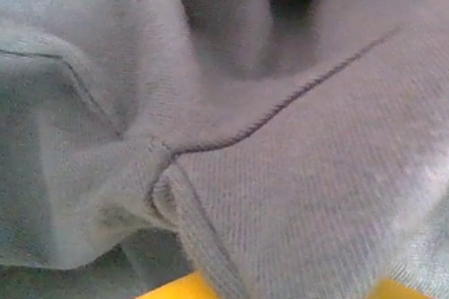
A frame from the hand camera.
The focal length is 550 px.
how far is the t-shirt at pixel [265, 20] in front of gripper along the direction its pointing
Around 75 mm to go.
